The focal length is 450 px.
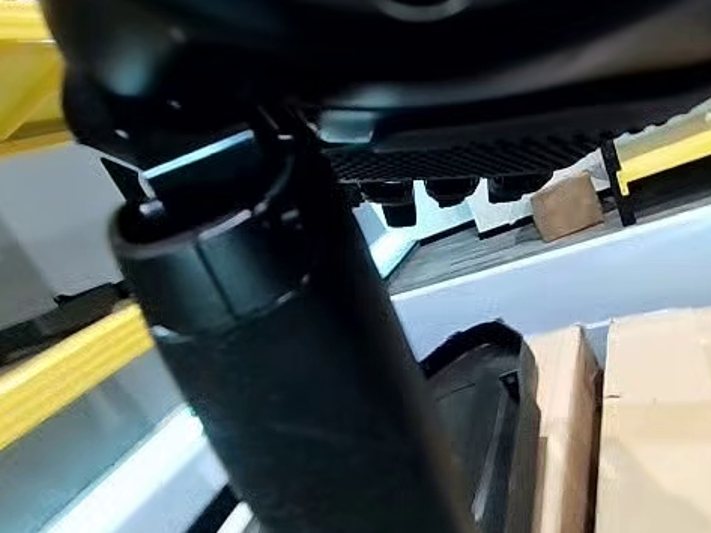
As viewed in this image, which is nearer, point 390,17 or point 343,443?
point 390,17

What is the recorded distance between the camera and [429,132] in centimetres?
6.2

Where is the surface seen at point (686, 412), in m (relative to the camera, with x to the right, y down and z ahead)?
(0.224, 0.099, 0.283)

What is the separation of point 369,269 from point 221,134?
0.029 m

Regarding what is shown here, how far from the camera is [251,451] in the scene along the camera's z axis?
7.2 cm

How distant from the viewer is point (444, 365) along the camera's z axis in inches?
14.83

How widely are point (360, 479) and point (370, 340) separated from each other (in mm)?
25

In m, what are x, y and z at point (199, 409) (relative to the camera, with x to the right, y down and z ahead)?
(-0.024, 0.022, 0.072)

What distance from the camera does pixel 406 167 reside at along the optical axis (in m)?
0.076

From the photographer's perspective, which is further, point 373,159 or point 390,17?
point 373,159

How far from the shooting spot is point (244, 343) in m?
0.065

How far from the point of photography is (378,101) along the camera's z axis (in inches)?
2.27

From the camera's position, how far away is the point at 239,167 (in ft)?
0.208

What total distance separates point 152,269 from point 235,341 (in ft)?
0.047

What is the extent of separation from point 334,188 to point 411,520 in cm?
6.1

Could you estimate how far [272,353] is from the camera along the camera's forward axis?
0.216 ft

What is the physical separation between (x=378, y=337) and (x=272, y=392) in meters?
0.018

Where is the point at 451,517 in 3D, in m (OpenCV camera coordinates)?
(0.018, 0.048, 0.083)

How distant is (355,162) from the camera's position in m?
0.074

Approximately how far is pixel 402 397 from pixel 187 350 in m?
0.034
